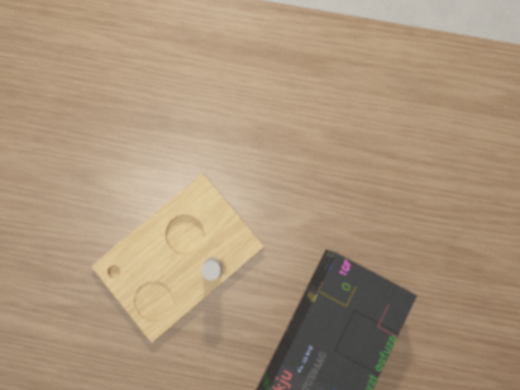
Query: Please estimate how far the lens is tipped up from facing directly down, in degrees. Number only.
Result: 4
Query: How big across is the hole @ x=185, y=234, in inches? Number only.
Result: 1.6
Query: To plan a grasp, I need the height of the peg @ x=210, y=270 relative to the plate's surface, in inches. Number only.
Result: 2.0
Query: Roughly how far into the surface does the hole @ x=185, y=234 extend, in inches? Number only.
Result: 0.3
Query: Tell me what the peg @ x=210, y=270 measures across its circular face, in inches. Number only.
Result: 0.7
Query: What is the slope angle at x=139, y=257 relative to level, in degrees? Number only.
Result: 0
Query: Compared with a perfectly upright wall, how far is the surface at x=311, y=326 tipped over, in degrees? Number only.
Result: 90
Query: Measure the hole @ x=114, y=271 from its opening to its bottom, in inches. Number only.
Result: 0.3
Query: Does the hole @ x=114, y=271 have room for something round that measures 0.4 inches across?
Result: yes
